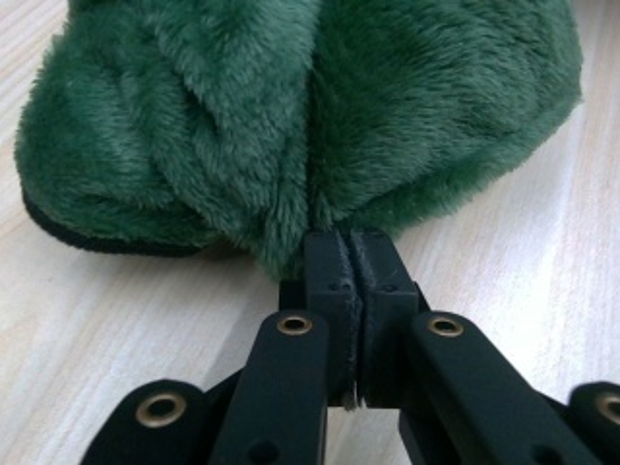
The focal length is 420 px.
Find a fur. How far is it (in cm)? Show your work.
Pixel: (303, 124)
Endpoints: (18, 139), (545, 139)
Apparent size = 545 - 18 = 527 px
Physical size ≈ 12.1 cm
Depth = focal length × physical size / apparent size = 420 × 12.1 / 527 = 9.6 cm
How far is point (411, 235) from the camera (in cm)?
13.1
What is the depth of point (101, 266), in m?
0.125
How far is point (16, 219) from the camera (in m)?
0.132
